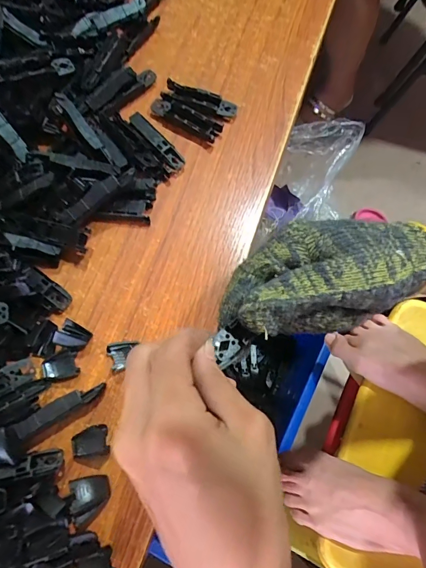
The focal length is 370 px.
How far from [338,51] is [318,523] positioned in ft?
2.90

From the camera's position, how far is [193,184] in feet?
1.00

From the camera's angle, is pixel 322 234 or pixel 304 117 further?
pixel 304 117

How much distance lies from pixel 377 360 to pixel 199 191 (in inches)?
11.44

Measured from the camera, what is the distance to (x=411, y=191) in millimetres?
1013

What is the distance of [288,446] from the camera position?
0.51m

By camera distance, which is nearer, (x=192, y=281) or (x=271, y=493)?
(x=271, y=493)

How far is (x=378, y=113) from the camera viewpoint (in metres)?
0.98

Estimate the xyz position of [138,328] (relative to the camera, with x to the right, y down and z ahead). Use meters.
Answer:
(-0.054, 0.032, 0.269)

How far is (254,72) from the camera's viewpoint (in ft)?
1.12

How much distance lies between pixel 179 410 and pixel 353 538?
35.9cm

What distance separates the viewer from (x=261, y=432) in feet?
0.53

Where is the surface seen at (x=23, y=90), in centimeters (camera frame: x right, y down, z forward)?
(-14.9, -15.2, 29.8)

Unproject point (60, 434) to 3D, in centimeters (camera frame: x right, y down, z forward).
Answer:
(-10.2, 10.1, 24.8)

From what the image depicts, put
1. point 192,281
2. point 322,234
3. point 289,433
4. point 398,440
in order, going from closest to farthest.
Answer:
point 322,234, point 192,281, point 398,440, point 289,433

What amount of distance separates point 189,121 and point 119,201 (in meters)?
0.09

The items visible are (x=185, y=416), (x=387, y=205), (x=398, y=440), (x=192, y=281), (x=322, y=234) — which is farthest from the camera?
(x=387, y=205)

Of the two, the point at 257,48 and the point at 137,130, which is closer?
the point at 137,130

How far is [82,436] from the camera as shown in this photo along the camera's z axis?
0.24 m

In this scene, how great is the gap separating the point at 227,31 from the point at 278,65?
62mm

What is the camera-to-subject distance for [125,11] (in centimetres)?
33.6

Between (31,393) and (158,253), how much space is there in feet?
0.42

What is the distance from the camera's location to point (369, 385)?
0.45 metres
